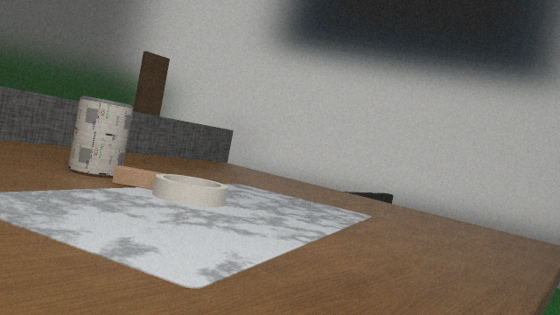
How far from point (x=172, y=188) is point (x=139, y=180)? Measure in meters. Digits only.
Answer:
0.08
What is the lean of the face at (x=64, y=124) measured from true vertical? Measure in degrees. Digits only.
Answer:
0
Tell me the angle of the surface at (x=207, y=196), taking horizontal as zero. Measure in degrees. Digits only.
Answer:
90
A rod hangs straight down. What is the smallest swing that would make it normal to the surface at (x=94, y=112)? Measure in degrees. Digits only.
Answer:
90
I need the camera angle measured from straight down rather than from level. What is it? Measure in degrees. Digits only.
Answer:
88
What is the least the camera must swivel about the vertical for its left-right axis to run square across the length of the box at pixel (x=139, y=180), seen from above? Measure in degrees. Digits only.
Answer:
83
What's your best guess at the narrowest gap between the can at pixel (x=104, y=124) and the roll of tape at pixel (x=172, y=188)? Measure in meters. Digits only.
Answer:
0.09
